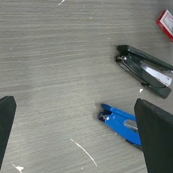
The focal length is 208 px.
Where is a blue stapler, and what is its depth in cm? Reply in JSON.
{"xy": [119, 121], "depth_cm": 38.4}
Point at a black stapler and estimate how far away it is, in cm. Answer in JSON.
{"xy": [148, 70], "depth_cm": 42.0}
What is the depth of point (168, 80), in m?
0.442
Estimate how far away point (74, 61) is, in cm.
37.7
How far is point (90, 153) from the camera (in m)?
0.386
